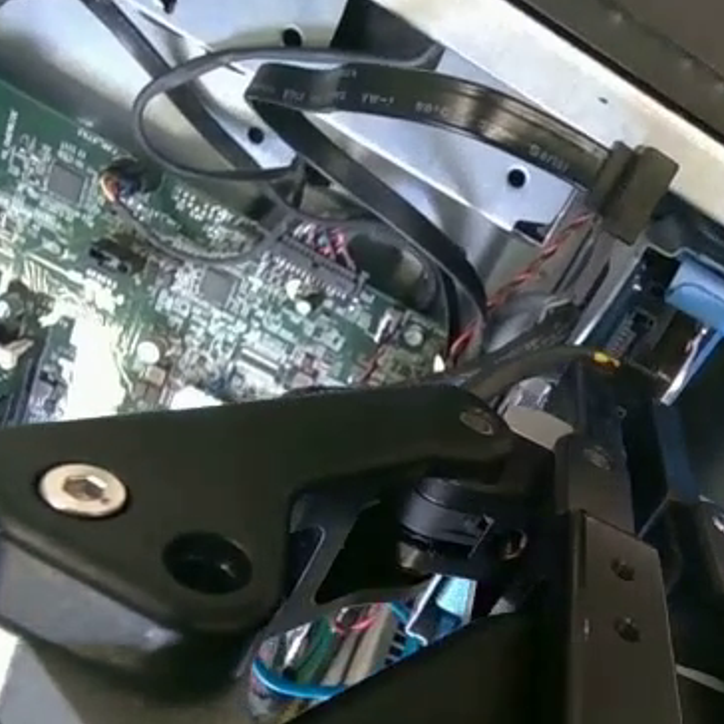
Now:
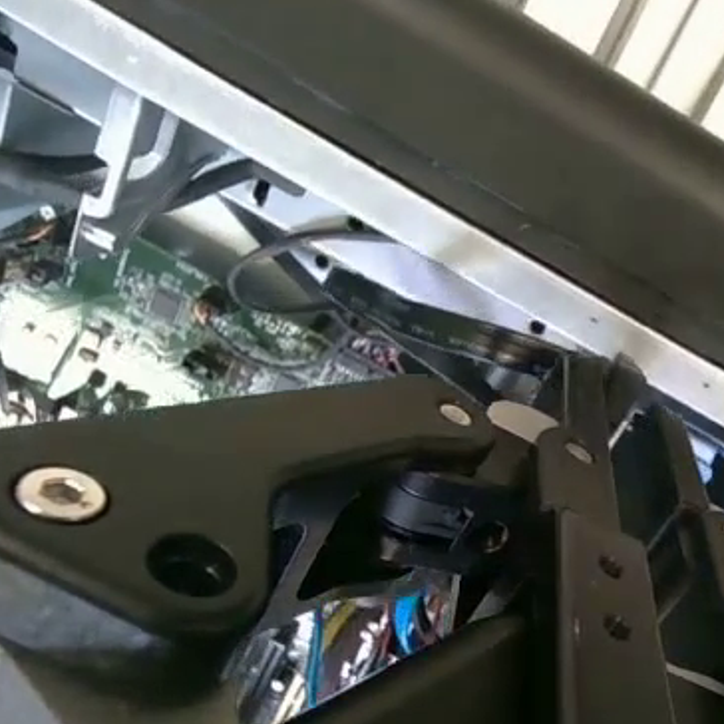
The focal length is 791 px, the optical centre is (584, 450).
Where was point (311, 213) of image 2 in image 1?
[234, 26]
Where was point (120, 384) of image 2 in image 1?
[17, 284]
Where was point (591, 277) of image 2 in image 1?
[605, 41]
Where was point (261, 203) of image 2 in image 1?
[169, 9]
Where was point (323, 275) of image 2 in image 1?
[258, 151]
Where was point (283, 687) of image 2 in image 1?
hidden
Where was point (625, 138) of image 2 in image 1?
out of view
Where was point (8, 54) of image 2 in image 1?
out of view
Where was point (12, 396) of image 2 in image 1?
out of view
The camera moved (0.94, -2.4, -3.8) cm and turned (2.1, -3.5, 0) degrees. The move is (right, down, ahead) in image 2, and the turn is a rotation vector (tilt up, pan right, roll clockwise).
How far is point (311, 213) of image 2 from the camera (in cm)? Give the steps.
In image 1: (234, 26)
Lens distortion: small
Without the rotation = (234, 26) rotated by (-2.1, 3.5, 0) degrees = (296, 72)
Shift in y = 72 − 213 = -141 px
Pixels from centre = 72 − 450 = -378 px
Depth = (focal length × move down − pixels from centre × move ahead) ÷ shift = (791 × (-2.4) − (-378) × (-3.8)) ÷ (-141) = (-1898.4 − 1436.4) ÷ (-141) = -3334.8 ÷ (-141) = 23.7 cm
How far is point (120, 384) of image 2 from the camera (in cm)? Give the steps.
In image 1: (17, 284)
Lens distortion: too large to triangulate
Depth ≈ 34.9 cm
